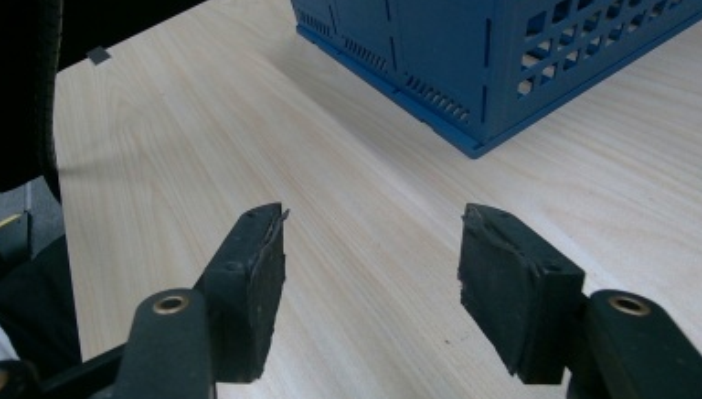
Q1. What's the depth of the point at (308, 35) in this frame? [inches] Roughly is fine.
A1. about 15 in

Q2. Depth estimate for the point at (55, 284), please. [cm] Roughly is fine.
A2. about 31 cm

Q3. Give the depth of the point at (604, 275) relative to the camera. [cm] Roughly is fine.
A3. about 18 cm

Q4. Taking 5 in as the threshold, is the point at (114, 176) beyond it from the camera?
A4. yes

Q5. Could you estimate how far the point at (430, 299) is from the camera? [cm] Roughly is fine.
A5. about 19 cm

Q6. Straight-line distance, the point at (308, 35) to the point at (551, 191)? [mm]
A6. about 267 mm

